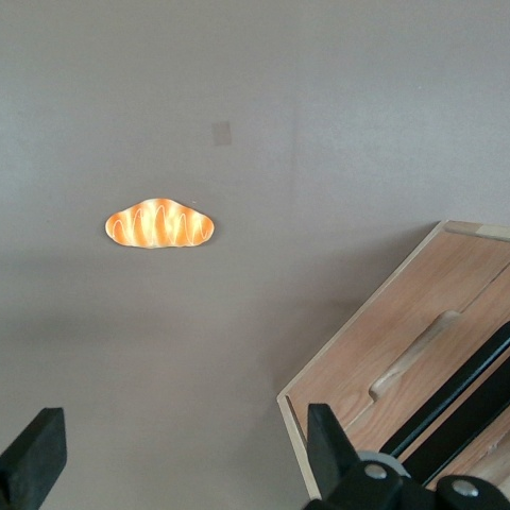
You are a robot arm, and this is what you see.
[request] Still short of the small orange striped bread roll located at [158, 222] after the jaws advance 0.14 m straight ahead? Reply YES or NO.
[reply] YES
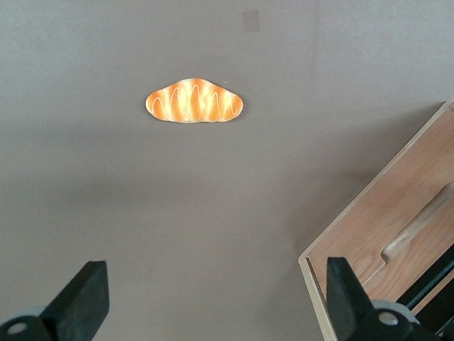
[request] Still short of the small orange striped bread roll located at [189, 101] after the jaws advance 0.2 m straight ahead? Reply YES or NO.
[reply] YES
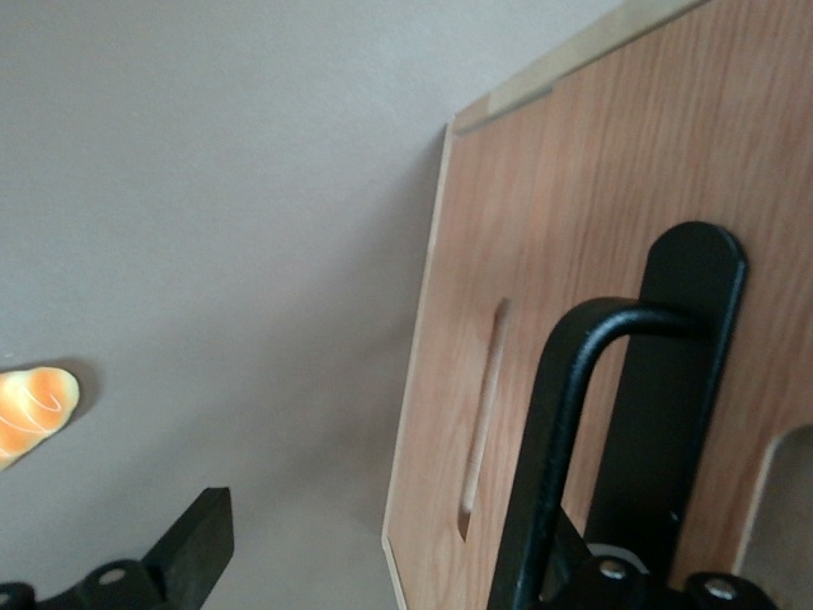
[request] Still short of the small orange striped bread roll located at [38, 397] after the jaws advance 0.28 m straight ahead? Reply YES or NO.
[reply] NO
